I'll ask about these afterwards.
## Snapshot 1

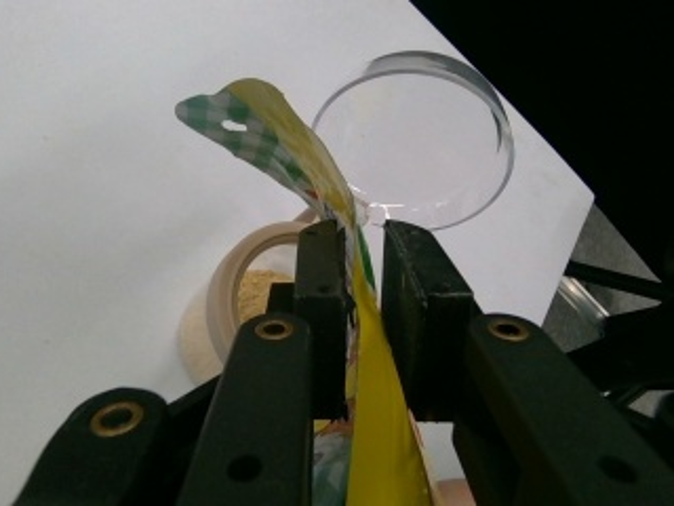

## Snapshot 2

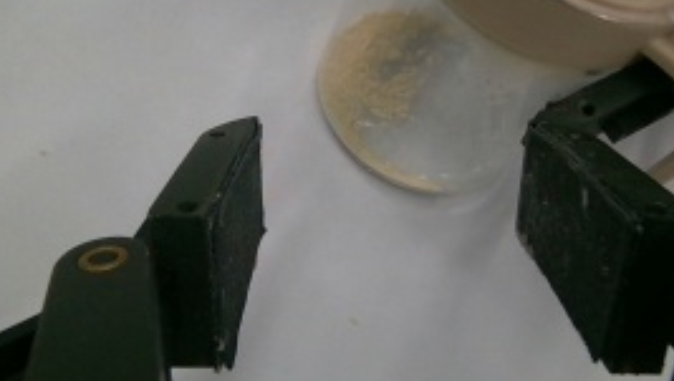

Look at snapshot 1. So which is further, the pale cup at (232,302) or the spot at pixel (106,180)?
The spot at pixel (106,180).
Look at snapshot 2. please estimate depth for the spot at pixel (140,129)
About 0.168 metres.
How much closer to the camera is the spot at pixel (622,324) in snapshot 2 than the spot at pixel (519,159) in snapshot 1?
0.382 metres.
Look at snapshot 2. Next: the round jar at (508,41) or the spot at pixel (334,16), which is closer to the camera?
The round jar at (508,41).
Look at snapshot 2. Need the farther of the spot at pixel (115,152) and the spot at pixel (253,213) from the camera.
The spot at pixel (115,152).
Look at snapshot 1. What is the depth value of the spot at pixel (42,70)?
About 0.272 metres.
